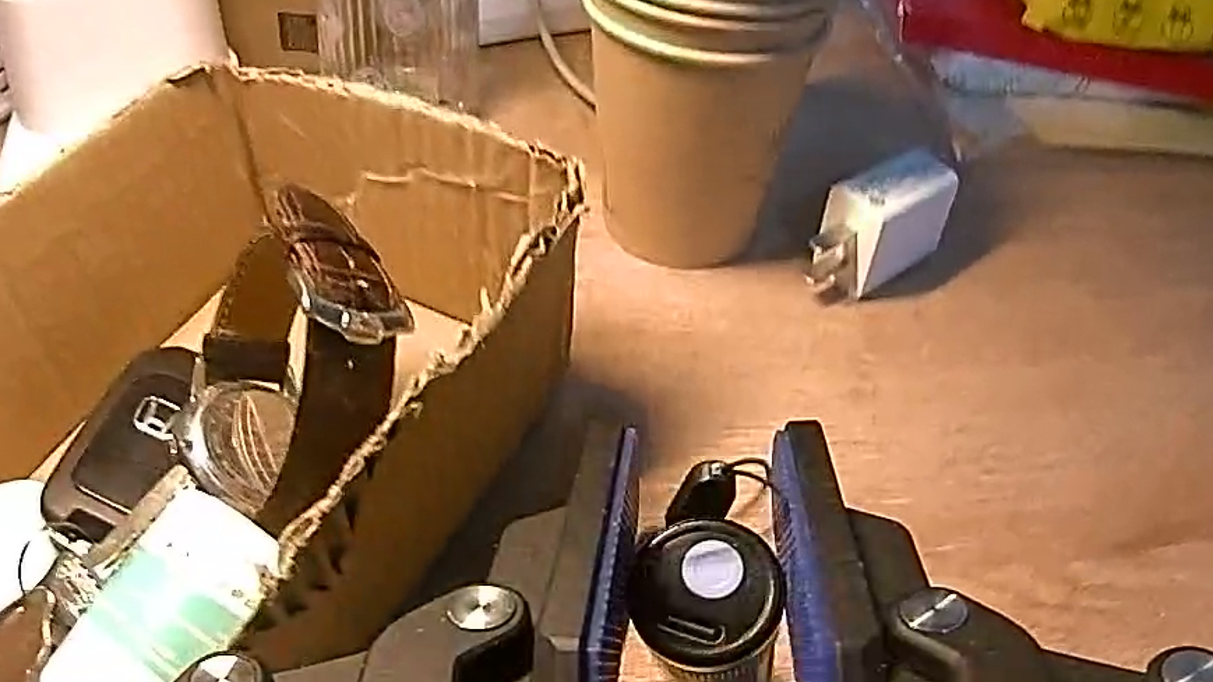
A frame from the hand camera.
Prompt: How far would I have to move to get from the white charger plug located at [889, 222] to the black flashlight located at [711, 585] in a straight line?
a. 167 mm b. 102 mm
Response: a

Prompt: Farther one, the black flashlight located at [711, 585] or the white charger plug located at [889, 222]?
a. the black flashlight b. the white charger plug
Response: b

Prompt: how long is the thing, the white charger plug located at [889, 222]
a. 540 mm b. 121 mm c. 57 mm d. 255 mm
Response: c

